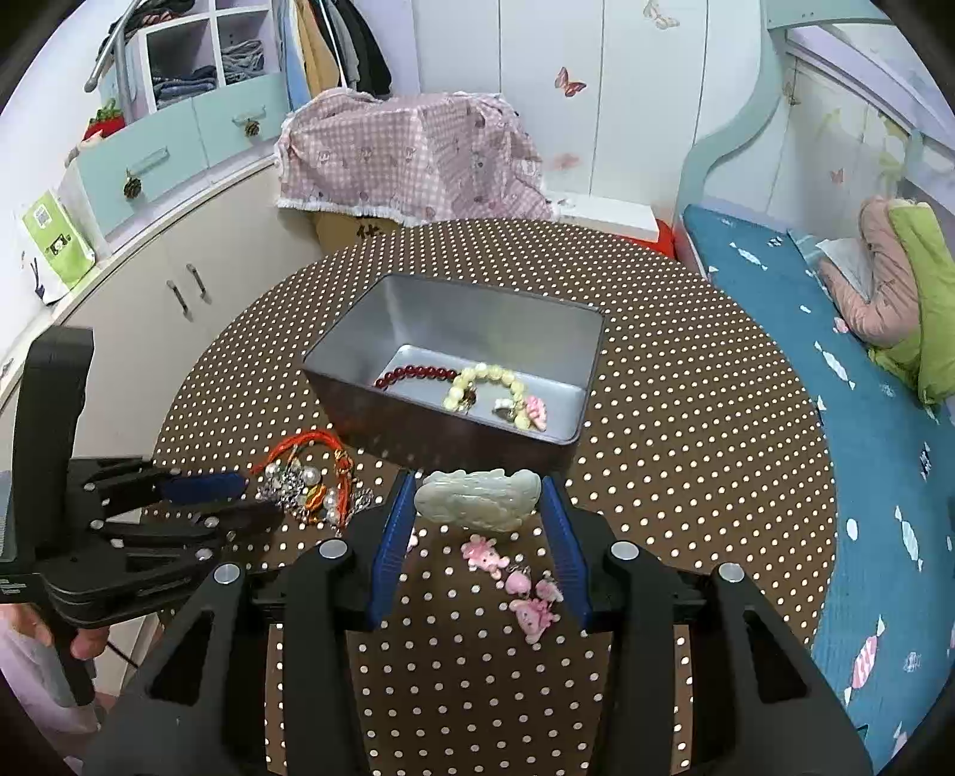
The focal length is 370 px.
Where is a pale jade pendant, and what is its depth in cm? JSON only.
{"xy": [477, 499], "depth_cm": 11.7}
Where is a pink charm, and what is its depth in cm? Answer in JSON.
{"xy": [533, 413], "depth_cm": 21.8}
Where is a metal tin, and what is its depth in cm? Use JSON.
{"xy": [554, 364], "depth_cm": 23.4}
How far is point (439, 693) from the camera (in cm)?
12.6
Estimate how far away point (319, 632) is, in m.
0.05
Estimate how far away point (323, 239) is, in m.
1.08
